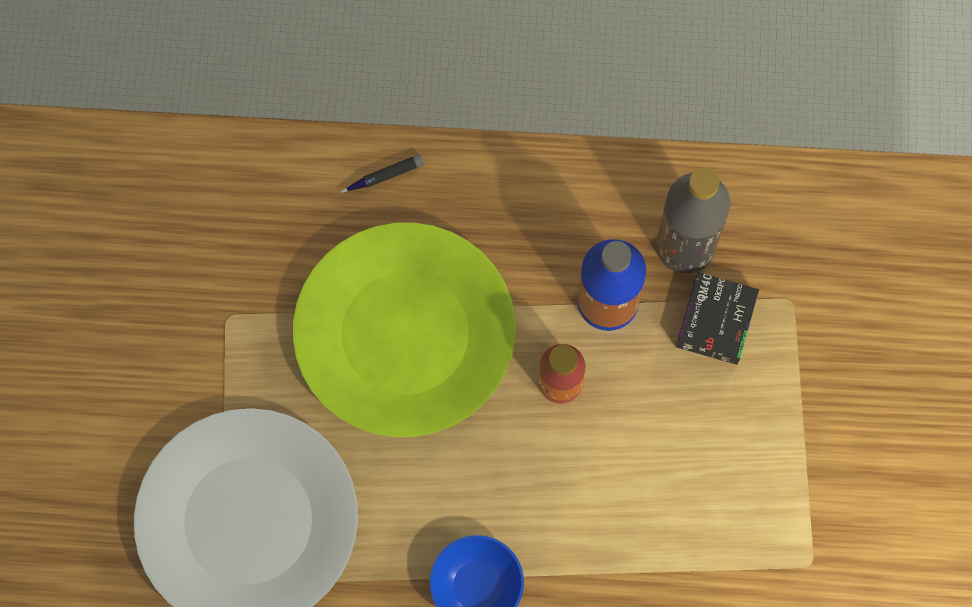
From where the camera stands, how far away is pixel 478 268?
214.7 cm

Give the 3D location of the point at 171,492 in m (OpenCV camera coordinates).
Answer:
(-0.339, 0.204, 2.089)

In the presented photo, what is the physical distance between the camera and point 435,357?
213.5cm

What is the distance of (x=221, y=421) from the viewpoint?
2101mm

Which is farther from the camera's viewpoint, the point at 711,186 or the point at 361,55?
the point at 361,55

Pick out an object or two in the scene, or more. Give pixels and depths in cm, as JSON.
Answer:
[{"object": "bottle", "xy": [611, 284], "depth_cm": 201.6}, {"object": "bowl", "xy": [477, 574], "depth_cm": 206.8}]

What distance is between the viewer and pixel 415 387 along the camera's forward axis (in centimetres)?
212.6

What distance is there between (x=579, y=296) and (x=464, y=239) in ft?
0.47

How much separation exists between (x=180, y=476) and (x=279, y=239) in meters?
0.29

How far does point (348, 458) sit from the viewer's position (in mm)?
2108

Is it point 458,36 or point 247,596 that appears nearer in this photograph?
point 247,596

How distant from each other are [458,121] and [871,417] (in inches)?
47.47

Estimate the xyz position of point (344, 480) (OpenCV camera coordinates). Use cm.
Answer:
(-15.2, 19.1, 208.1)

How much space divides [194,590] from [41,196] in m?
0.49

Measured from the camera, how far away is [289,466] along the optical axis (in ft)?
6.89

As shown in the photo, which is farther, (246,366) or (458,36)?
(458,36)

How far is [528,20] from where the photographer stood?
3194 millimetres

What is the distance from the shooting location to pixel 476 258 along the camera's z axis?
214.8 centimetres
